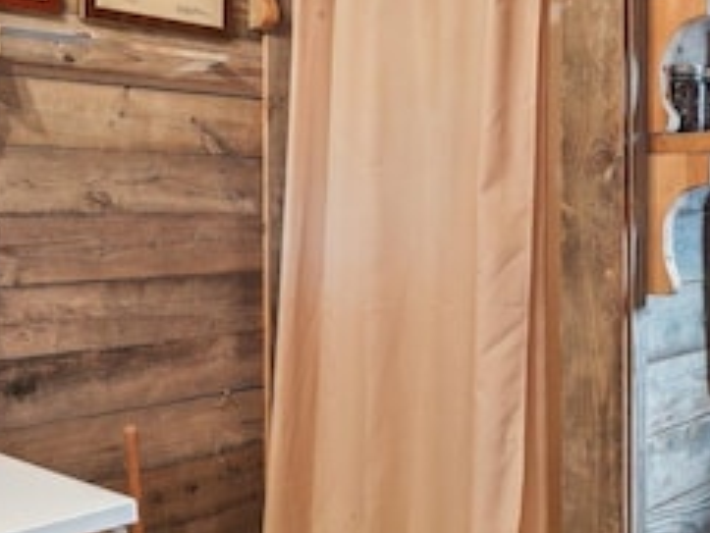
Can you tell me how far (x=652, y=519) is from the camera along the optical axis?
1764mm

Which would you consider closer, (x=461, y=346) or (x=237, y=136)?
(x=461, y=346)

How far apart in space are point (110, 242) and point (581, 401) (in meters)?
1.08

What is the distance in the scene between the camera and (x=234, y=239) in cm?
239

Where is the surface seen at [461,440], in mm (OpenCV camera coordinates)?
(232, 362, 2028)

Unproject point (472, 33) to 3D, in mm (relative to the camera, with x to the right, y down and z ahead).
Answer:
(249, -489, 1936)

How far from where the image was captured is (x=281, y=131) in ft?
7.91

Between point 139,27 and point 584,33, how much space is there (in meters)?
1.04

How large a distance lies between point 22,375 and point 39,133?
0.49 m

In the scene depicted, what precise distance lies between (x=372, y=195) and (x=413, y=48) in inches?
13.6

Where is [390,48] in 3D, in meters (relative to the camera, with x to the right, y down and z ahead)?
(0.08, -0.49, 2.11)

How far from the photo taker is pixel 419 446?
82.6 inches

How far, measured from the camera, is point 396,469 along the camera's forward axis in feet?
7.12

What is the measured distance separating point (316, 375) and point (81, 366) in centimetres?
51

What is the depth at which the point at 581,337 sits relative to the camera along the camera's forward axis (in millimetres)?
1710

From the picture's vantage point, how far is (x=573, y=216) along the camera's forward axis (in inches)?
67.3

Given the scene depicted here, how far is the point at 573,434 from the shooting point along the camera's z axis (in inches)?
68.5

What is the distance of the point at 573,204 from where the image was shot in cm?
171

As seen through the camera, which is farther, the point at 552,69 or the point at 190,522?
the point at 190,522

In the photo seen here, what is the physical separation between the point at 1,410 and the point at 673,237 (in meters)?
1.37

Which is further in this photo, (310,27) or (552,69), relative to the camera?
(310,27)
